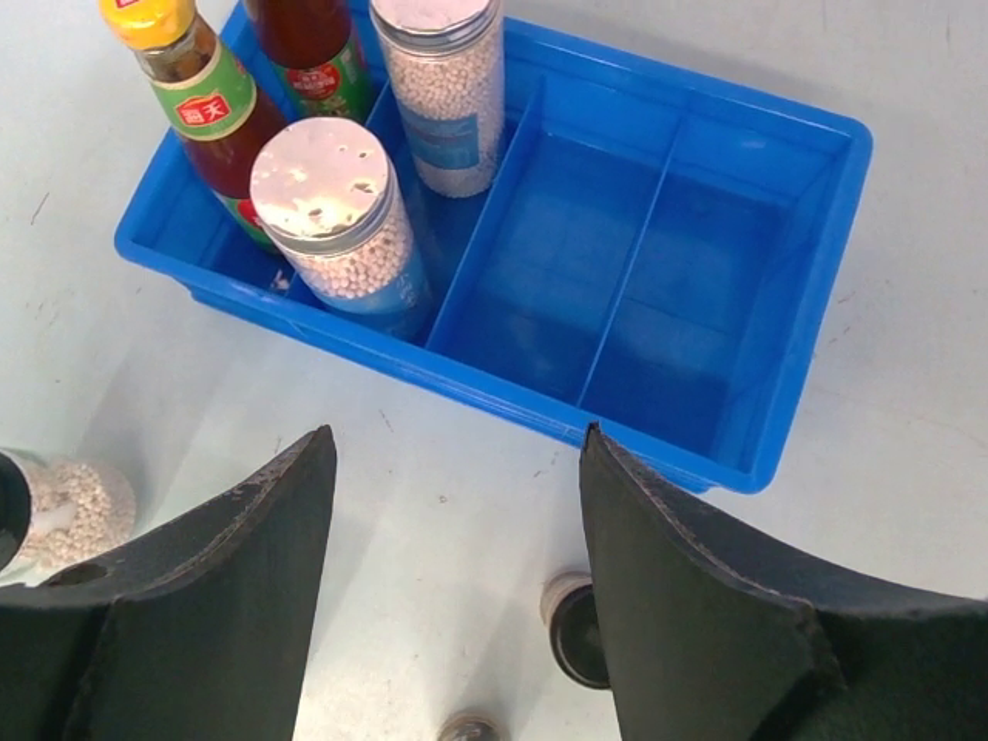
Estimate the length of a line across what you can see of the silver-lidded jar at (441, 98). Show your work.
Actual span ~ 5.5 cm
Opposite edges: (397, 98), (504, 98)
Apparent span = 504 - 397 = 107 px
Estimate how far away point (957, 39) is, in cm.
42.9
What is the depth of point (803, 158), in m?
0.356
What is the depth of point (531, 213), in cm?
41.8
